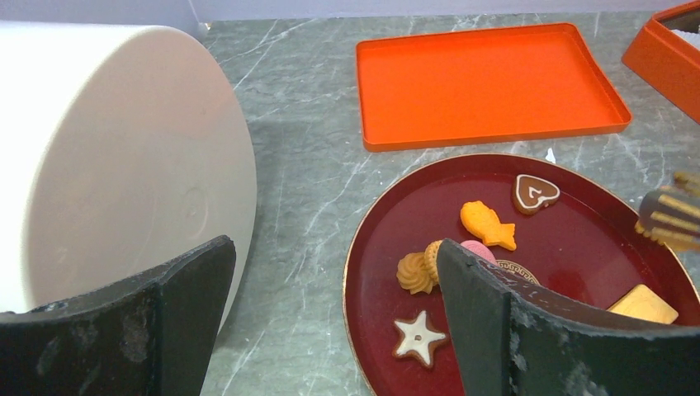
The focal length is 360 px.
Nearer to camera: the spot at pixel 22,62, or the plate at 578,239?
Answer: Closer: the spot at pixel 22,62
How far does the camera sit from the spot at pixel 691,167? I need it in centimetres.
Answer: I'd estimate 39.0 cm.
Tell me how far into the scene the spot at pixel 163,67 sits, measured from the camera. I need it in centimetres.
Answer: Approximately 21.0 cm.
